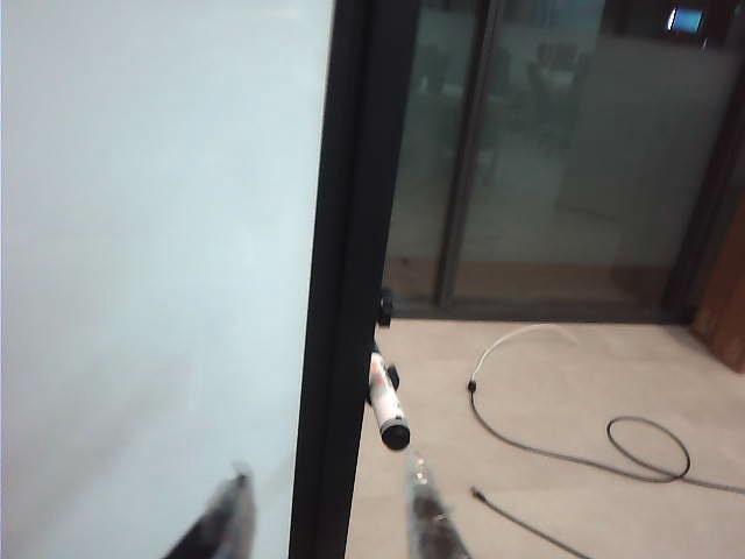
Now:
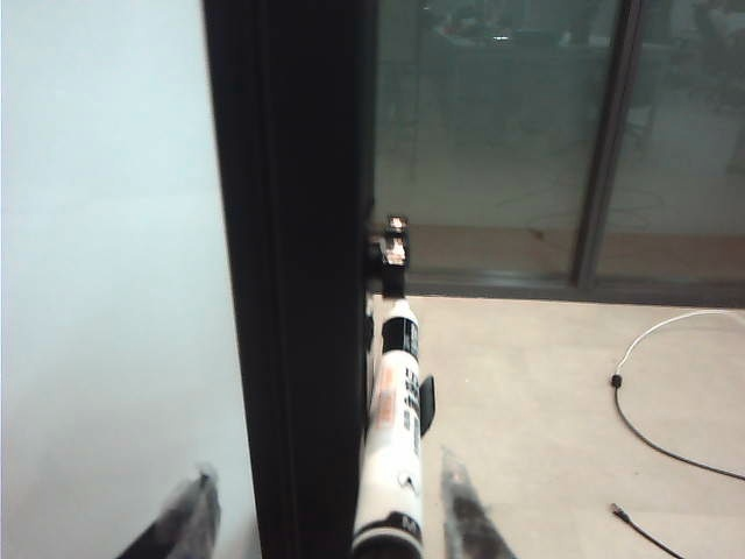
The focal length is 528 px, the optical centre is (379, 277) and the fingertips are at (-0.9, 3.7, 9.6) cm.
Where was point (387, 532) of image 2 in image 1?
[396, 423]
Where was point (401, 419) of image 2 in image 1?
[386, 382]
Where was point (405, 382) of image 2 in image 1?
[382, 367]
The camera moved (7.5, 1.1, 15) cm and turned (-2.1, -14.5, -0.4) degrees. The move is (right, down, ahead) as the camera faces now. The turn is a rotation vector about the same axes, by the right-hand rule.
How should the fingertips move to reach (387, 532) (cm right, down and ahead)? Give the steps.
Match in image 1: (396, 423)
Lens distortion: small
Without the rotation = (396, 423) rotated by (2.1, 14.5, 0.4) degrees = (532, 408)
Shift in x = 532 - 387 = 145 px
Pixels from centre = 532 - 379 = 153 px
Depth = (focal length × move right - pixels from centre × move ahead) / shift = (528 × 7.5 - 153 × 15) / 145 = (3960 - 2295) / 145 = 1665 / 145 = 11.5 cm
Right of the camera = (x - centre x) × depth / focal length = (387 - 379) × 11.5 / 528 = 0.2 cm
Down from the camera = (y - centre y) × depth / focal length = (532 - 277) × 11.5 / 528 = 5.6 cm
Offset = (right, down, depth) - fingertips = (0.2, 5.6, 11.5) - (-0.9, 3.7, 9.6) = (1.1, 1.9, 1.9) cm
Between the fingers? no
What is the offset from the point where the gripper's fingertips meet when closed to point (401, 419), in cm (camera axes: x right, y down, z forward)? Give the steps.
Match in image 1: (386, 382)
Lens distortion: small
Without the rotation = (386, 382) rotated by (2.1, 14.5, 0.4) degrees = (522, 366)
Shift in x = 522 - 401 = 121 px
Pixels from centre = 522 - 379 = 143 px
Depth = (focal length × move right - pixels from centre × move ahead) / shift = (528 × 7.5 - 143 × 15) / 121 = (3960 - 2145) / 121 = 1815 / 121 = 15.0 cm
Right of the camera = (x - centre x) × depth / focal length = (401 - 379) × 15.0 / 528 = 0.6 cm
Down from the camera = (y - centre y) × depth / focal length = (419 - 277) × 15.0 / 528 = 4.0 cm
Offset = (right, down, depth) - fingertips = (0.6, 4.0, 15.0) - (-0.9, 3.7, 9.6) = (1.5, 0.3, 5.4) cm
Between the fingers? no
